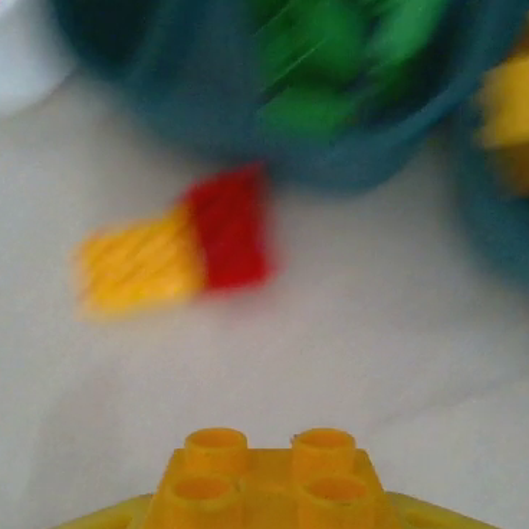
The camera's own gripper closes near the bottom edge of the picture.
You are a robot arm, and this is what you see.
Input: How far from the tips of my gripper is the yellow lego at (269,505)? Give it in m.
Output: about 0.026 m
